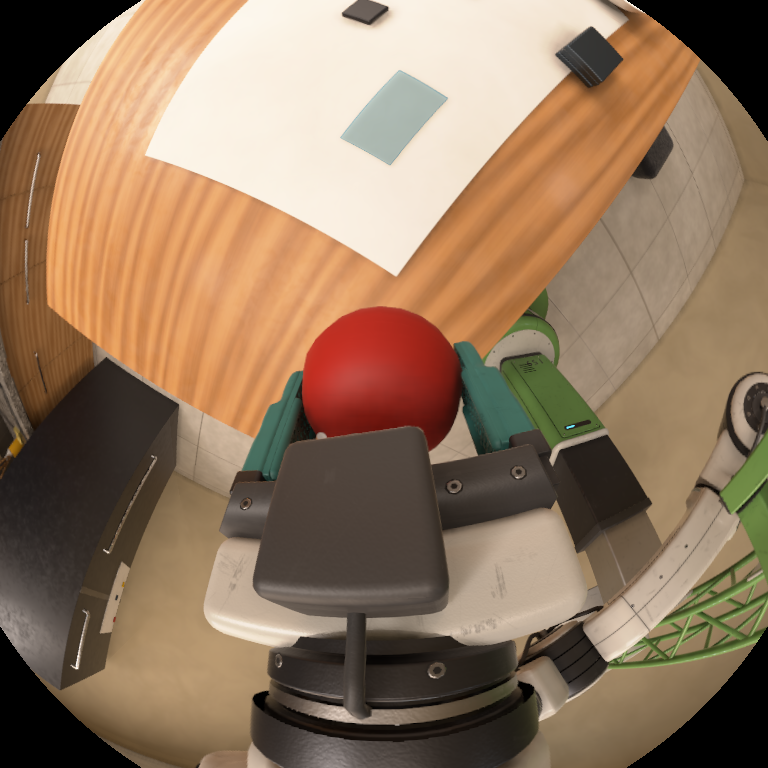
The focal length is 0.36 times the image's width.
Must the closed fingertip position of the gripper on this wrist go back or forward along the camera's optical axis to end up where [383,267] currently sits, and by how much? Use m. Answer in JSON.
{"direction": "forward", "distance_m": 0.209}

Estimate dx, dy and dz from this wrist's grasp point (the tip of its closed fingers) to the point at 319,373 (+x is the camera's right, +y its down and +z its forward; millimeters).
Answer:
(-26, 0, -46)

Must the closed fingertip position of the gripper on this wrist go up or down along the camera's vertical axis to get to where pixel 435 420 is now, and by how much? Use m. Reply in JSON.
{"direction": "down", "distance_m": 0.020}

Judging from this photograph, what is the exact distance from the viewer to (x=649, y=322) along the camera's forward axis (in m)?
1.325

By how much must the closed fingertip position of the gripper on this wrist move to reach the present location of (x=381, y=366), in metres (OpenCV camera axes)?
(0.000, -0.002, -0.055)

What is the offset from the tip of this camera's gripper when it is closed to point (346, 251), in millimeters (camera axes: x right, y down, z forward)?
(-53, -184, 198)

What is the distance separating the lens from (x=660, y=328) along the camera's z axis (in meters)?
1.345

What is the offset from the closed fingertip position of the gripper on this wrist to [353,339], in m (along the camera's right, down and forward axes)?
(-0.012, -0.014, -0.048)

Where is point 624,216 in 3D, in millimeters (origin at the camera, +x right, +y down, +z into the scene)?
(1411, -983, 939)

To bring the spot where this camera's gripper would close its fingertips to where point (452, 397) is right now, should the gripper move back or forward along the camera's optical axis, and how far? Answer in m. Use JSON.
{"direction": "back", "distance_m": 0.042}

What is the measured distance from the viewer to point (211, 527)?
2047 mm

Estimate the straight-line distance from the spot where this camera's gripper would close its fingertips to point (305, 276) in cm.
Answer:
29.1

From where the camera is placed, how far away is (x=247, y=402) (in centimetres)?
51.0

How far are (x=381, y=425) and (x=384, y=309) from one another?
5.3 centimetres

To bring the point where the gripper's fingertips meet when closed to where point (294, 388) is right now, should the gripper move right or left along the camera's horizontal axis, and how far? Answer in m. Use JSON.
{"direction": "left", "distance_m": 0.046}

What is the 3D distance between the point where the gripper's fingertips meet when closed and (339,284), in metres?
0.276

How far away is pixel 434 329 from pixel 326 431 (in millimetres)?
68

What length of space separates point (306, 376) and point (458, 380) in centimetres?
7.1

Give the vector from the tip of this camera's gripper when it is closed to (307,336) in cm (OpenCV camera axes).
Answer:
(-12.5, -7.3, 27.4)

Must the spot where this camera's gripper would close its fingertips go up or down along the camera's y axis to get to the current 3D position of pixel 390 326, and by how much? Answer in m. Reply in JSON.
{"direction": "up", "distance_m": 0.019}
